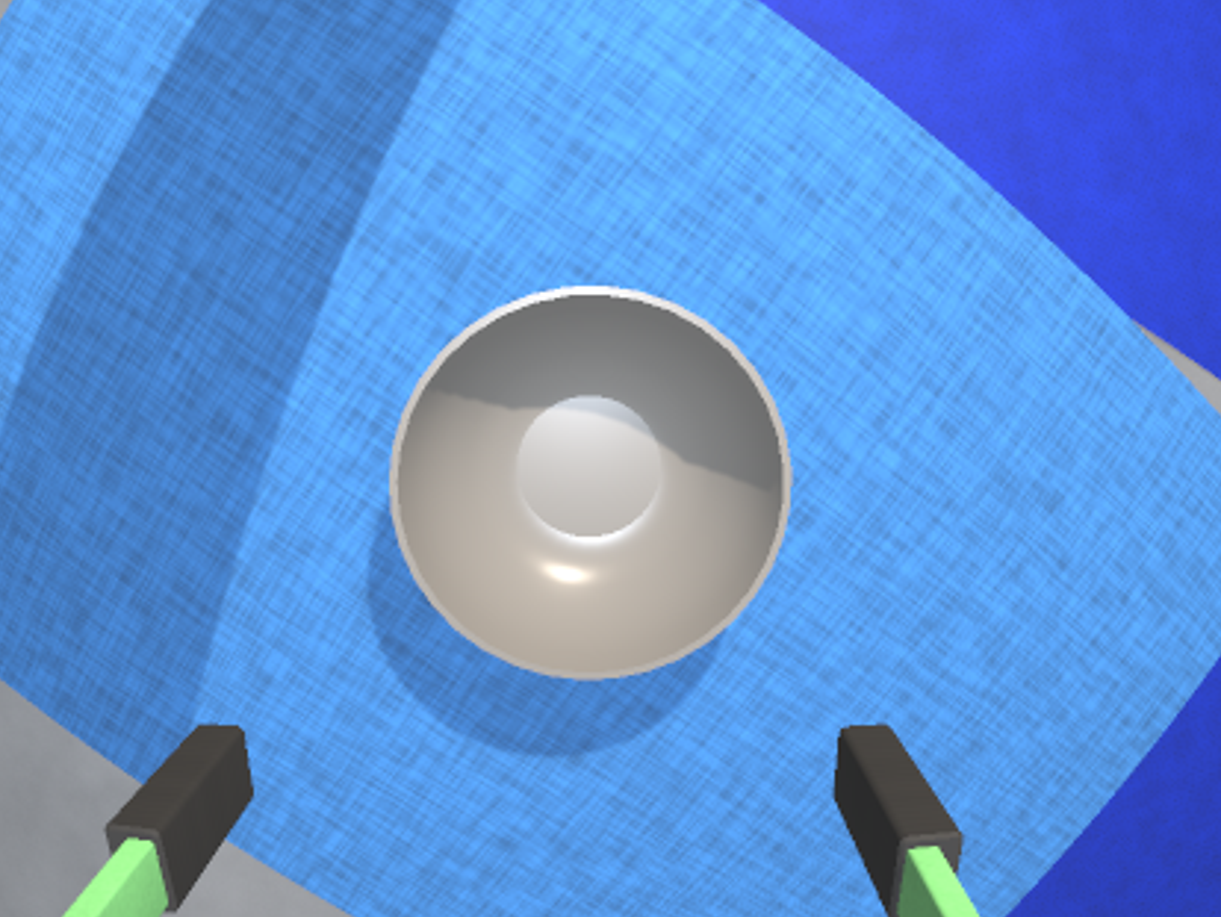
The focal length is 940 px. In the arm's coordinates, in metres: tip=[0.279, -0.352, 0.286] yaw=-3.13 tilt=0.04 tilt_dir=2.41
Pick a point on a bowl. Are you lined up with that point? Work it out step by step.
Bowl: pixel (591, 482)
Where the gripper would land: (558, 462)
Error right in the image ~ 0.013 m
Error up in the image ~ -0.009 m
Image right, in the arm's axes = (cos(yaw), sin(yaw)) = (cos(-3.13), sin(-3.13)) = (-1.000, -0.012)
Image up, in the arm's axes = (-sin(yaw), cos(yaw)) = (0.012, -1.000)
Move = error right * image right + error up * image up = 0.013 * (-1.000, -0.012) + (-0.009) * (0.012, -1.000) = (-0.013, 0.009) m
New position = tip + move = (0.279, -0.352) + (-0.013, 0.009) = (0.266, -0.343) m
Distance to move = sqrt((-0.013)**2 + 0.009**2) = 0.016 m
Lined up (within 0.02 m)? 0.016 < 0.02, so yes
